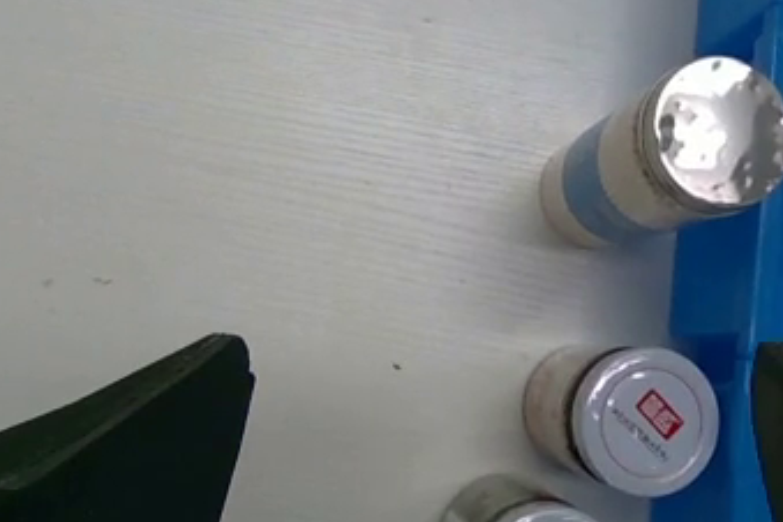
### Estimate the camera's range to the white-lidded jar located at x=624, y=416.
Around 37.0 cm.

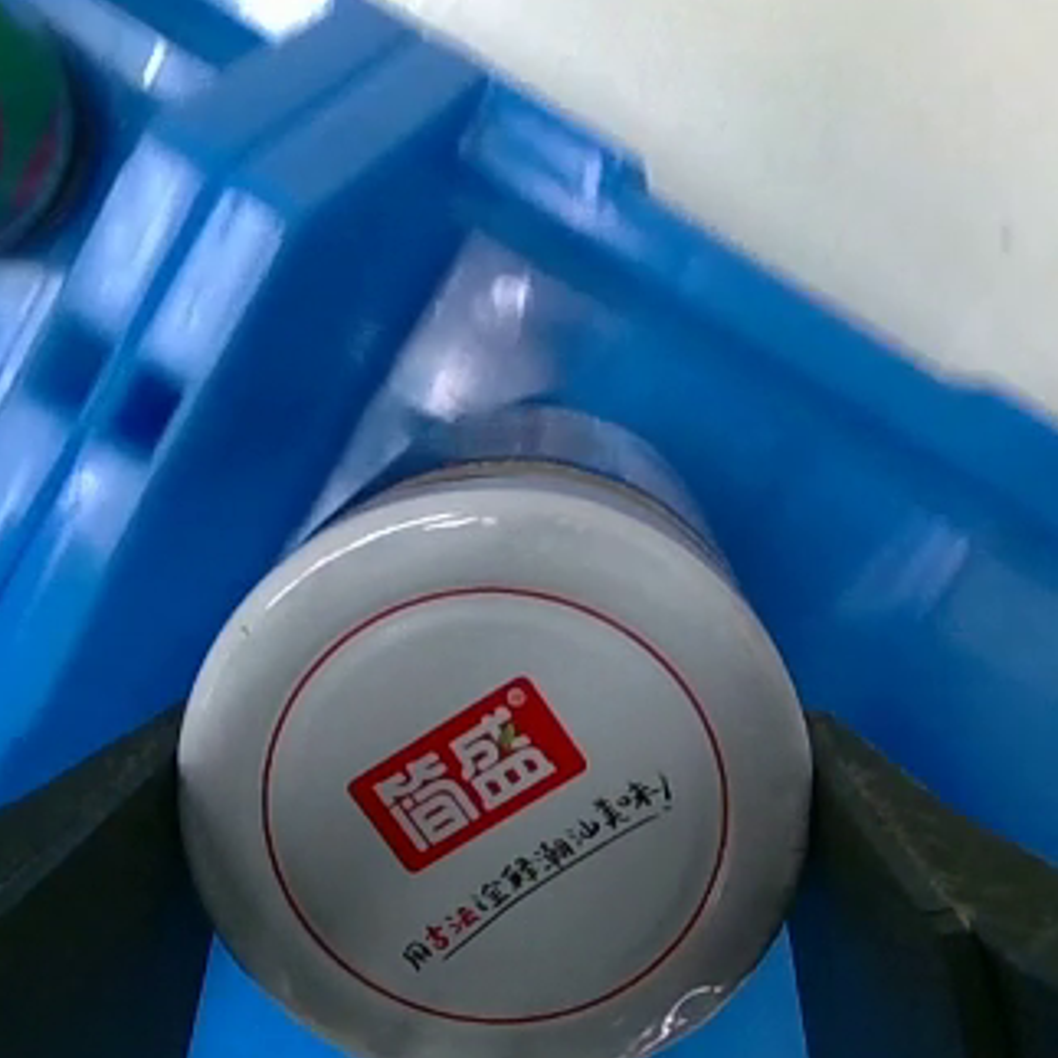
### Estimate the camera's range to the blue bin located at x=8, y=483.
Around 16.5 cm.

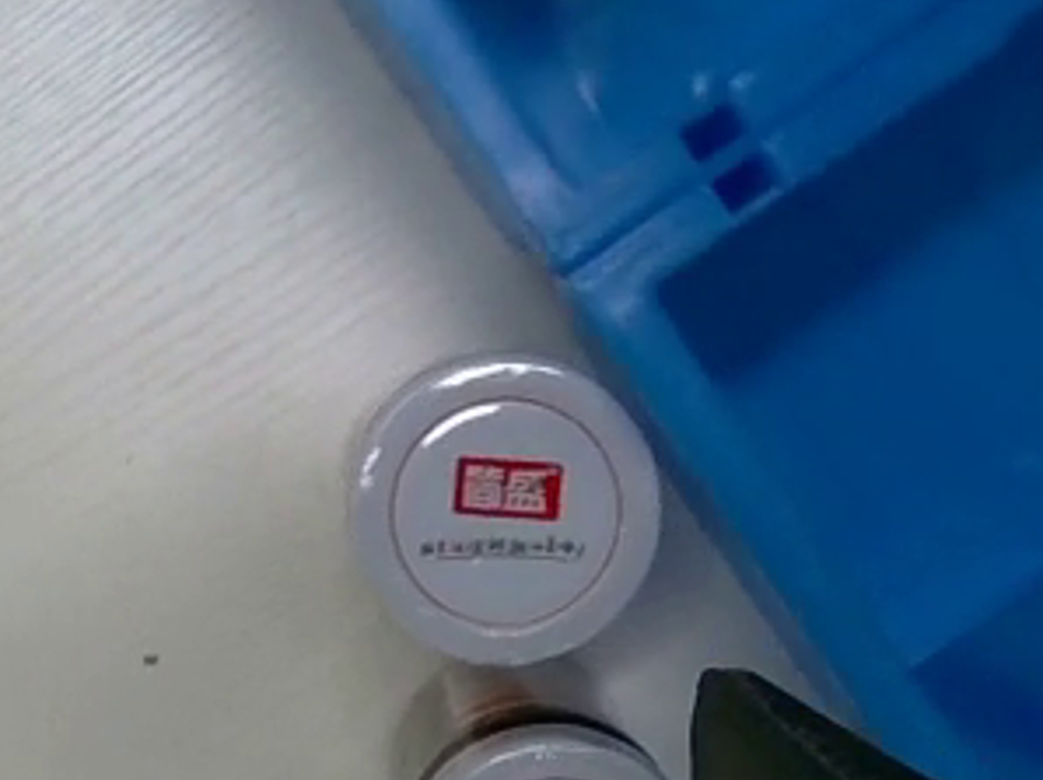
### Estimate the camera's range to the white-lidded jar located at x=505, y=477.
Around 26.4 cm.

